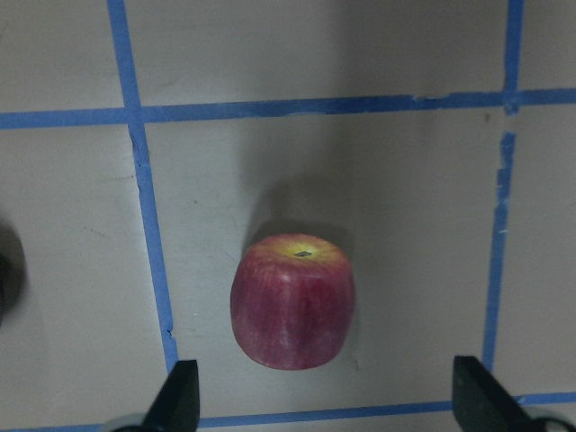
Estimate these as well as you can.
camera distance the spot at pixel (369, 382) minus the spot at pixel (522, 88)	72 mm
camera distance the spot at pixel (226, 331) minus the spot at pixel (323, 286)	80 mm
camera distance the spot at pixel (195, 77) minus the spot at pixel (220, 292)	-50 mm
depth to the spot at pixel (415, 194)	282 mm
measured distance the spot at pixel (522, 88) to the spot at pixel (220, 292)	240 mm
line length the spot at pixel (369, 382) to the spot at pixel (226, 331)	121 mm
